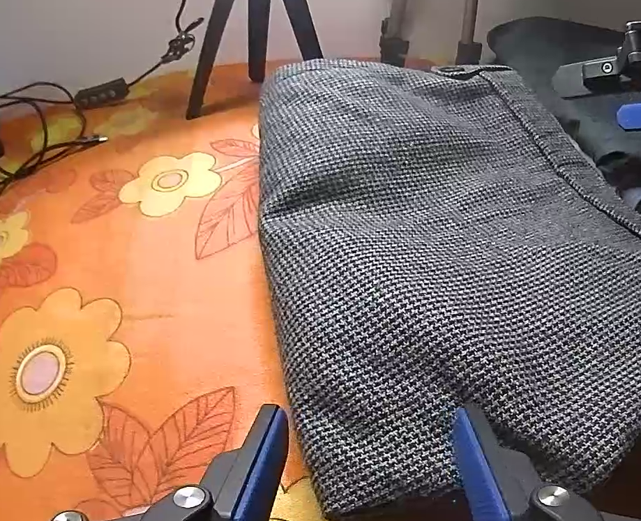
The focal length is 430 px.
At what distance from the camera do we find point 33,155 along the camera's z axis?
0.35 m

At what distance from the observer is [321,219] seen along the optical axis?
0.20 metres

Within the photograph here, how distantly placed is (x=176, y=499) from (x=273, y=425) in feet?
0.12

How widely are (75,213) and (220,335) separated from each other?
16.4 cm

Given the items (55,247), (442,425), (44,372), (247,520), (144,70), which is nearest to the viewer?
(247,520)

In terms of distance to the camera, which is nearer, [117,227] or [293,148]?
[293,148]

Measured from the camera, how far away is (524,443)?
0.358ft

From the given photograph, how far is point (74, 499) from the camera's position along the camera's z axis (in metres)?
0.14

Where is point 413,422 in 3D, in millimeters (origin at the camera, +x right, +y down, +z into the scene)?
(29, 50, 125)

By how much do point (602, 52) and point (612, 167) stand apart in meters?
0.22

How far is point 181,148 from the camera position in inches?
12.73

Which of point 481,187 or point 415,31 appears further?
point 415,31

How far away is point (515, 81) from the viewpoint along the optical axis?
10.40 inches

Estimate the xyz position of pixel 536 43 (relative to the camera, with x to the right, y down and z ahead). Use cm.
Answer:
(22.3, -24.2, 38.1)

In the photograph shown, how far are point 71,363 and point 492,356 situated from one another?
19.2 centimetres

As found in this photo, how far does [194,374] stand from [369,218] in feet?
0.36

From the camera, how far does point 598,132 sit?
0.27m

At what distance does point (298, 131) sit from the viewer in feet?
0.76

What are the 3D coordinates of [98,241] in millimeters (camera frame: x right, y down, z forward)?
(-142, -15, 249)

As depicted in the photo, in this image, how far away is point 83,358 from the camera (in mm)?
189

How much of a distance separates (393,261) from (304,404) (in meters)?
0.07

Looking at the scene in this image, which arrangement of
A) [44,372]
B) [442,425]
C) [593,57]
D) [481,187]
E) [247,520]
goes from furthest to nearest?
[593,57]
[481,187]
[44,372]
[442,425]
[247,520]

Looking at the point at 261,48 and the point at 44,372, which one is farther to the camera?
the point at 261,48
